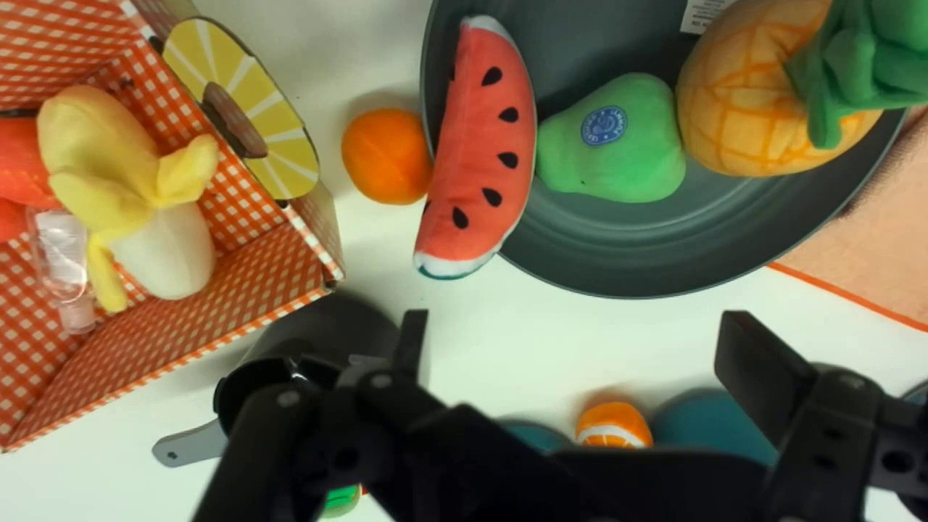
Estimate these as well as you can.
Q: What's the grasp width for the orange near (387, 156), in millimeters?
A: About 48 mm.
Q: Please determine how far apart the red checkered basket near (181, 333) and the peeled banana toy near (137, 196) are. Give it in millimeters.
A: About 81 mm.
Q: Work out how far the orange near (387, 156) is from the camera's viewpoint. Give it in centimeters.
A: About 29.3 cm.
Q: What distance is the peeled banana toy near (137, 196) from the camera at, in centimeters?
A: About 29.2 cm.
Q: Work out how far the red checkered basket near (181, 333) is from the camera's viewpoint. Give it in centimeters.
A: About 31.1 cm.
